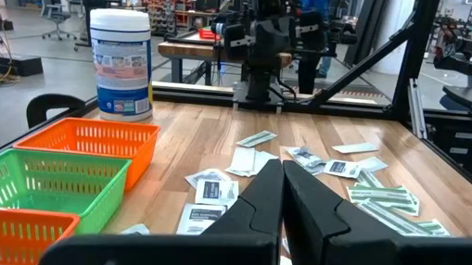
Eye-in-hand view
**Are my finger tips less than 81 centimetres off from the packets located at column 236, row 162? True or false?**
true

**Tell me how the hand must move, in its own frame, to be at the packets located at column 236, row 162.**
left by 4.7 centimetres, down by 16.8 centimetres and forward by 34.8 centimetres

